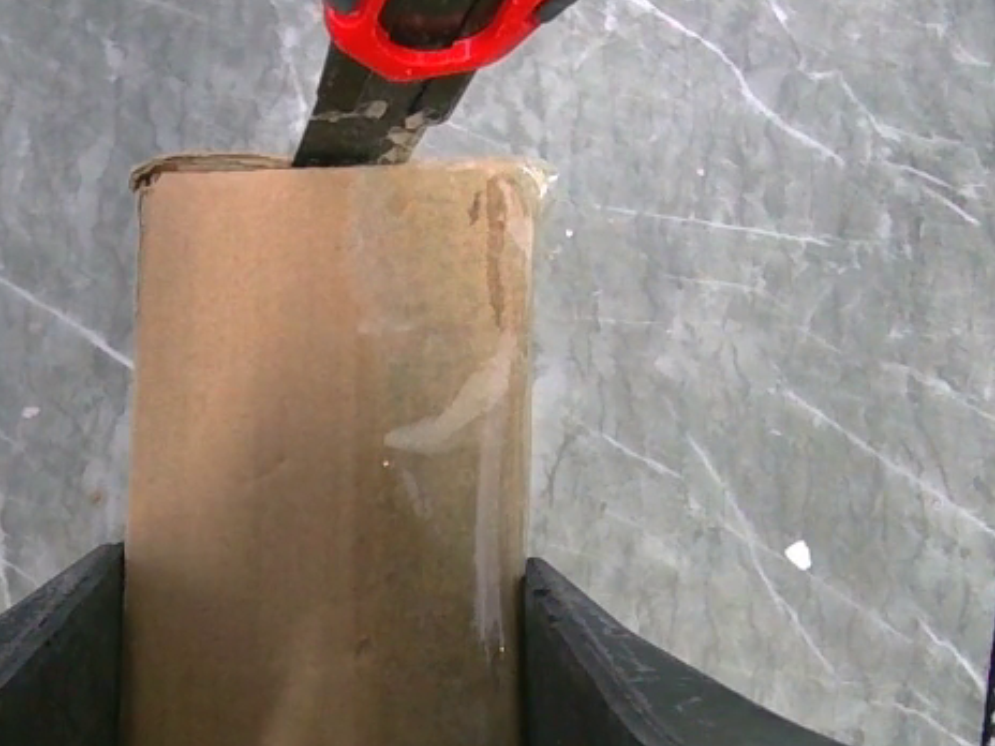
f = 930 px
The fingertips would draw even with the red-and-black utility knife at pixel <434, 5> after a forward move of 43 mm.
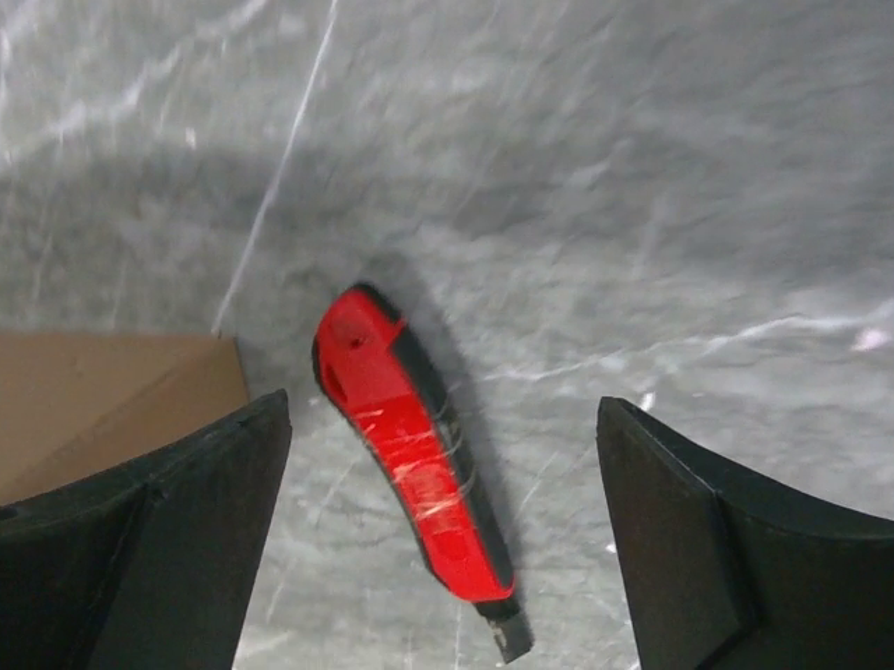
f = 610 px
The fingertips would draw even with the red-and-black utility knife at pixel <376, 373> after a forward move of 42 mm.
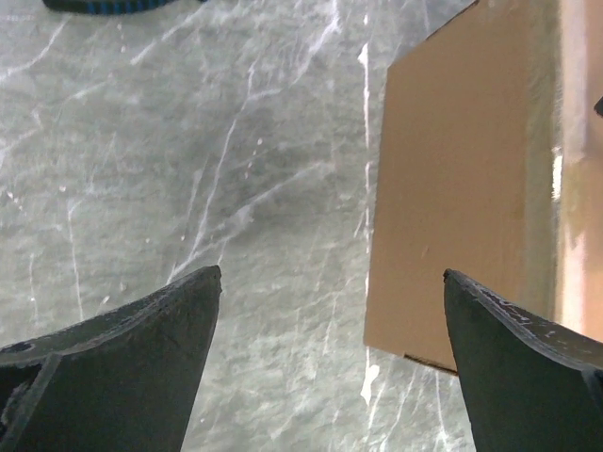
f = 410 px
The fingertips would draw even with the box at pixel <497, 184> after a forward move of 96 mm.
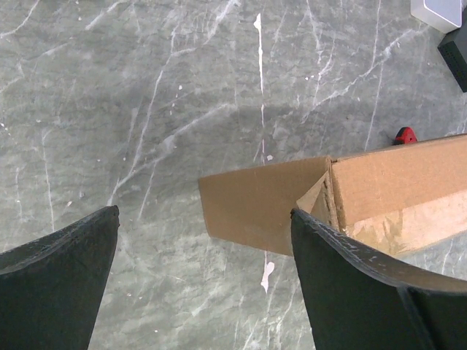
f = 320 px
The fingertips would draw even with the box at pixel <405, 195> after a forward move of 27 mm.
